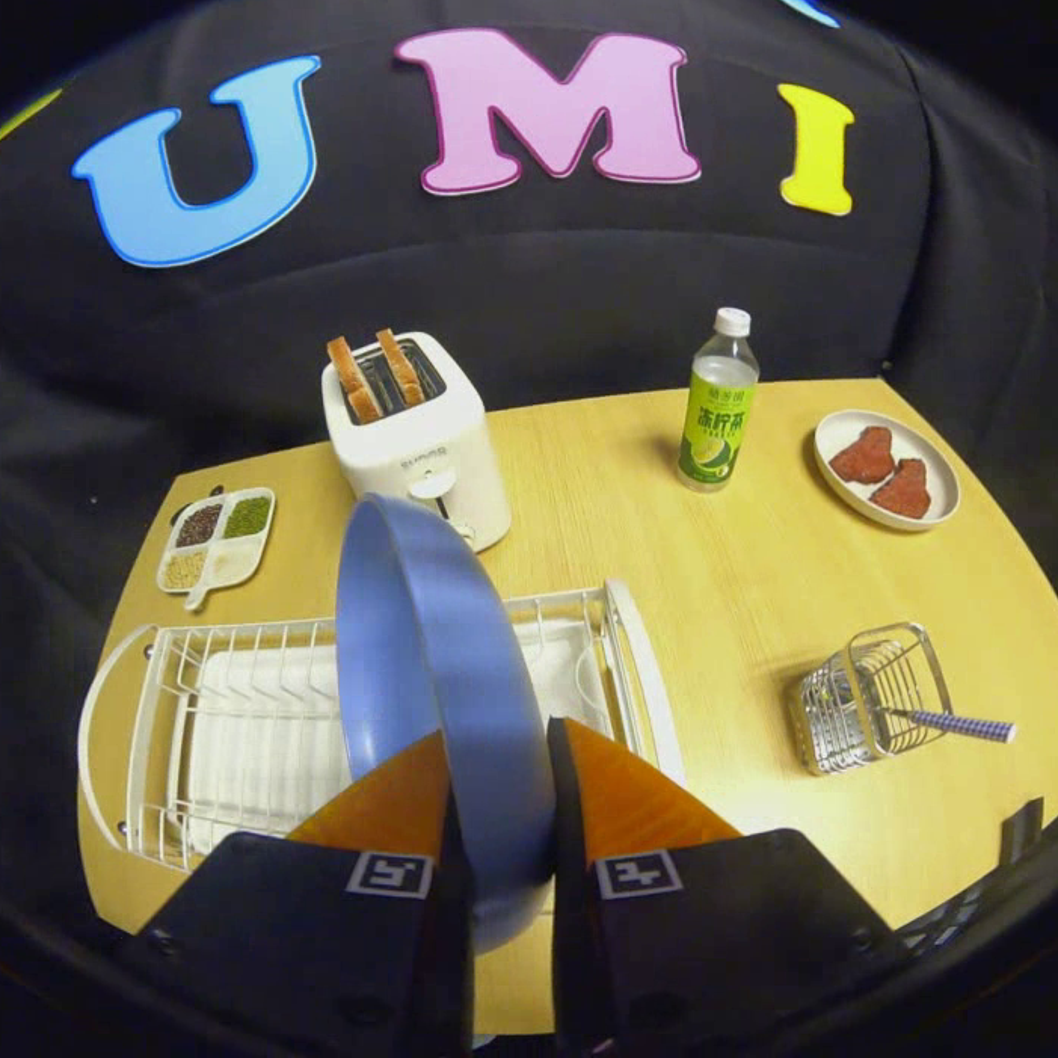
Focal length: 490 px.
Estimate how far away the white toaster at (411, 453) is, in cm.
36.8
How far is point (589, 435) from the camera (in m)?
0.571
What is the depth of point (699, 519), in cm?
46.9
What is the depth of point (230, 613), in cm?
43.1
